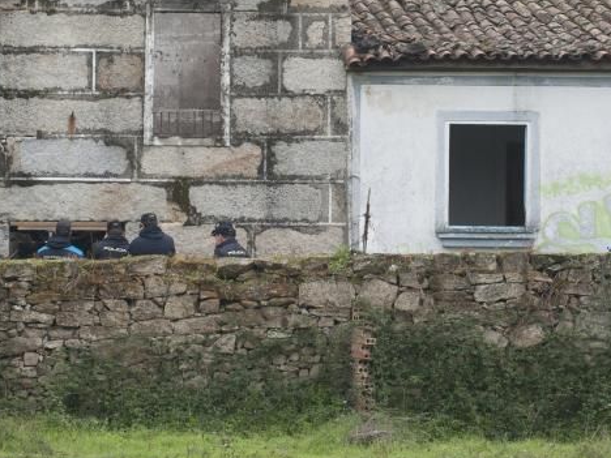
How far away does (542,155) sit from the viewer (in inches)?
903

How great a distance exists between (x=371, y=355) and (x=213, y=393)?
1328 mm

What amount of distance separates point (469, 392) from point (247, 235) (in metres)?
5.72

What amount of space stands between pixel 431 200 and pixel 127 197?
10.8 feet

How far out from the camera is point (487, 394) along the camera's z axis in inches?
678

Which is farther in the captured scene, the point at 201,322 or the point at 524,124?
the point at 524,124

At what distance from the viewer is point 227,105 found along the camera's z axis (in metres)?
22.5

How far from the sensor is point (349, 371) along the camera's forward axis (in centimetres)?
1735

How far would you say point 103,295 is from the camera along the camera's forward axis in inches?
679

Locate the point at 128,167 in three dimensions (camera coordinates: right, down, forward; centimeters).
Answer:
(-189, -66, 2237)

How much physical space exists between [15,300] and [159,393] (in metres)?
1.41

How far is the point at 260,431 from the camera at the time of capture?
55.4 feet

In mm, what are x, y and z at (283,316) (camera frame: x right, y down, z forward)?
(-178, 723, 17364)

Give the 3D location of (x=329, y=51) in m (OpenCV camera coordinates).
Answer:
(0.26, -1.93, 22.71)

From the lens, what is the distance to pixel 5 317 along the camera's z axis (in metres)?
17.2

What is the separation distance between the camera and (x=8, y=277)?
56.5ft

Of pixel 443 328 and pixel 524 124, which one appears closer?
pixel 443 328

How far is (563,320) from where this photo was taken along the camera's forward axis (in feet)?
57.2

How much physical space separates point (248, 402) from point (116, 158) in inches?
232

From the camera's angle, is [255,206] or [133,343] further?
[255,206]

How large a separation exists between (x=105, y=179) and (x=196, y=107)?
1253 millimetres
